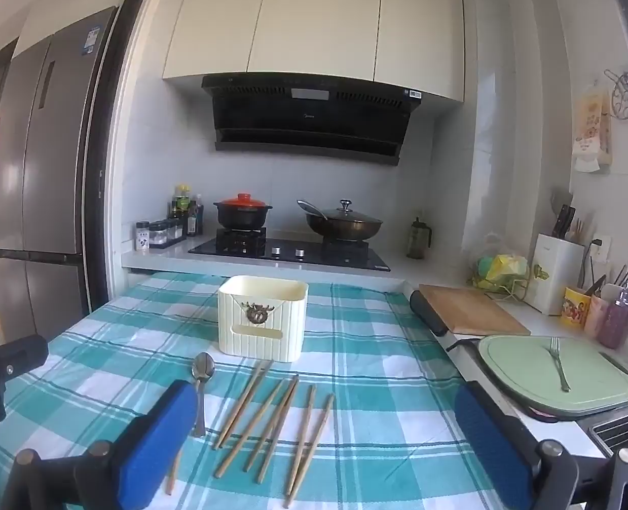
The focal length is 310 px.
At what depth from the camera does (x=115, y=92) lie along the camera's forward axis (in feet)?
2.710

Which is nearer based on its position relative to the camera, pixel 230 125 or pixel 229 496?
pixel 229 496

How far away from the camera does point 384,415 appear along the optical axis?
0.423 metres

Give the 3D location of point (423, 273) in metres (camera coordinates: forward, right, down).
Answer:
(1.145, 0.419, 0.067)

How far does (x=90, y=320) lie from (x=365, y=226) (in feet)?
3.236

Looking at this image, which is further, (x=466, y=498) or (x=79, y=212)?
(x=79, y=212)

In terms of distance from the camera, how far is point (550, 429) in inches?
11.31

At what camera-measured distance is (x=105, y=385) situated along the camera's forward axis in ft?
1.311

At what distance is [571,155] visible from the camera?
2.692 feet

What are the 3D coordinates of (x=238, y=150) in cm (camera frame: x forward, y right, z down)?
(146.1, -37.4, -52.7)

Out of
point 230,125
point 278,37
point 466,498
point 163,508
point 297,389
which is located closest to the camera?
point 163,508

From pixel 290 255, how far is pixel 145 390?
80.6cm

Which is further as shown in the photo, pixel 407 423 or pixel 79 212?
pixel 79 212

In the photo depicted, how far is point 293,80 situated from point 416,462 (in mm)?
1254

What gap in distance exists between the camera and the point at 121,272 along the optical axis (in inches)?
40.16

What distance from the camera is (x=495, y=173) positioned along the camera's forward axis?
102.2 cm

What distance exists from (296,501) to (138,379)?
0.338 meters

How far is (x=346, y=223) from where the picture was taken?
1167mm

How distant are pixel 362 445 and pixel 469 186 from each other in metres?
1.004

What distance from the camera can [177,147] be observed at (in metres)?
1.397

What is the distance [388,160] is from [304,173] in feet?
1.364

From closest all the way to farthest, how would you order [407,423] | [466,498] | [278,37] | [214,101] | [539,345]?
[466,498] < [407,423] < [539,345] < [278,37] < [214,101]

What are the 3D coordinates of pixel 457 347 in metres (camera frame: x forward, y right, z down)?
(0.553, 0.287, 0.178)
